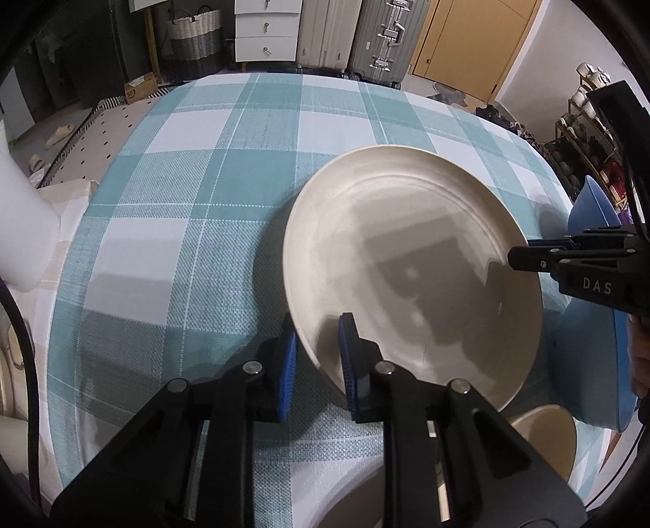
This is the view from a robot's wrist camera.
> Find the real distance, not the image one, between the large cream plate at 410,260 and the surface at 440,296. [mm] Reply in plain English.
The distance of the large cream plate at 410,260 from the surface at 440,296 is about 36 millimeters.
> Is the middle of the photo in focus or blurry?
The middle of the photo is in focus.
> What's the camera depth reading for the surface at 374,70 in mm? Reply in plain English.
The distance from the camera to the surface at 374,70 is 1260 millimeters.
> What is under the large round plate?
A checkered tablecloth
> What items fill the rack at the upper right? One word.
Shoes
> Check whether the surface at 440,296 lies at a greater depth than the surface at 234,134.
No.
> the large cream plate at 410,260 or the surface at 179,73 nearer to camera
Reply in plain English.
Between the large cream plate at 410,260 and the surface at 179,73, the lens is nearest to the large cream plate at 410,260.
